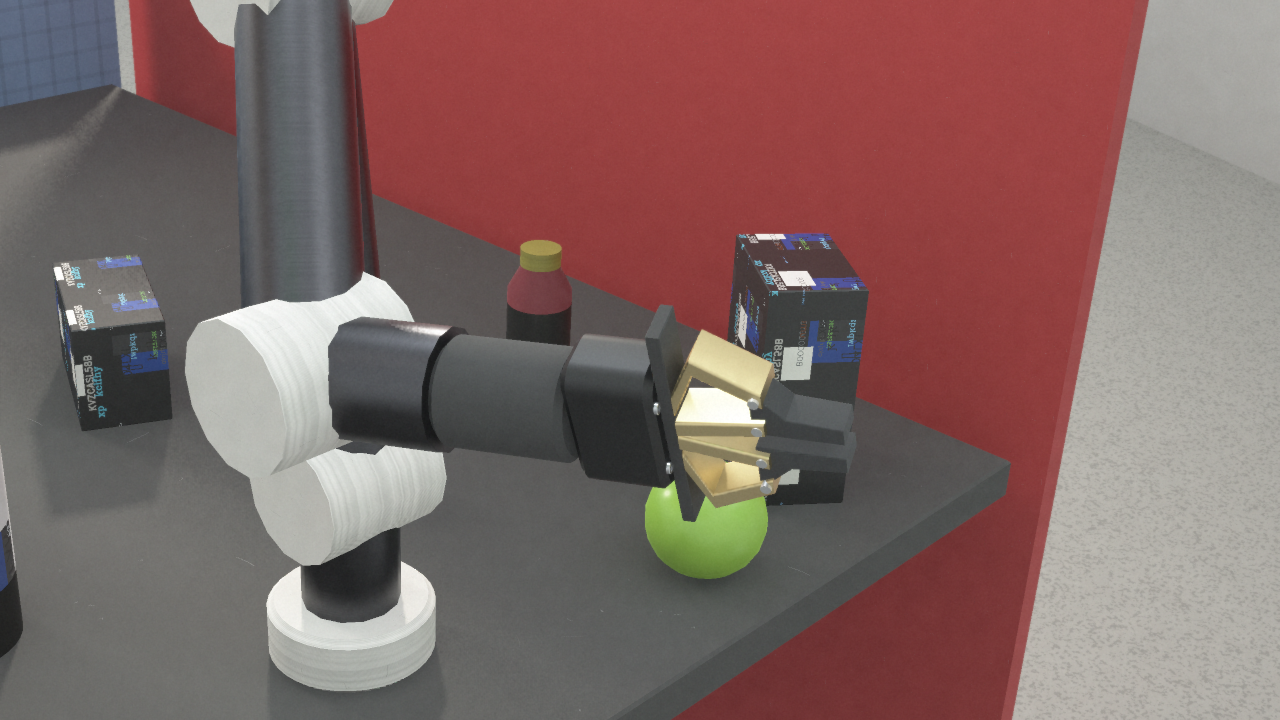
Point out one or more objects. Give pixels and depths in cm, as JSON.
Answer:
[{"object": "bottle", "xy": [539, 296], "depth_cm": 121.0}]

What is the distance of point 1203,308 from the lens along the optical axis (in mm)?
3868

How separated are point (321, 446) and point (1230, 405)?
9.931 ft

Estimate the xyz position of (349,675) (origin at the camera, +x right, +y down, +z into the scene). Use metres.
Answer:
(-0.156, 0.170, 0.898)

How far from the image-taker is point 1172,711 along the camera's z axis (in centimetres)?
248.8

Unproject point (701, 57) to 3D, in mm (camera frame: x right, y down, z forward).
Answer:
(49, -239, 1320)

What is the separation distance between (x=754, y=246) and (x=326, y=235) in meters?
0.434

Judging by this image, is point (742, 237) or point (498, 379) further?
point (742, 237)

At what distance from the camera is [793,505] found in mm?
1113

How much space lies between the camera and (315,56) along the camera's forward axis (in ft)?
2.478

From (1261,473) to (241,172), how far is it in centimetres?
279.1

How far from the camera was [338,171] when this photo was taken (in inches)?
29.21

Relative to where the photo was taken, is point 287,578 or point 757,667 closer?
point 287,578

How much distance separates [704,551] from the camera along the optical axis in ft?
3.253

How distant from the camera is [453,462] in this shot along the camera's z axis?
1.139 metres

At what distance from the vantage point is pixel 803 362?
3.496 feet

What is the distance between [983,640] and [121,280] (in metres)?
0.705

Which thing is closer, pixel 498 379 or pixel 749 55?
pixel 498 379
